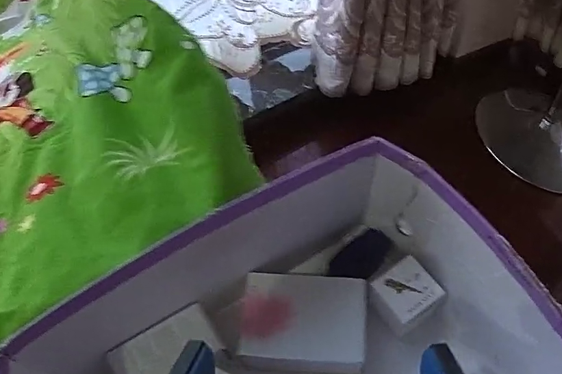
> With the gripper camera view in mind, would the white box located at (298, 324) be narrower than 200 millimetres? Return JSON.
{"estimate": true}
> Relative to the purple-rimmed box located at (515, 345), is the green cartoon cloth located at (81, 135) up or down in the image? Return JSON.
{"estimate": "up"}
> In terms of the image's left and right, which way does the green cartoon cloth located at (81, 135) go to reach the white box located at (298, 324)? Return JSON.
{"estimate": "right"}
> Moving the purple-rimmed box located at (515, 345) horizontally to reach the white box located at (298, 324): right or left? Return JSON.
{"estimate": "left"}
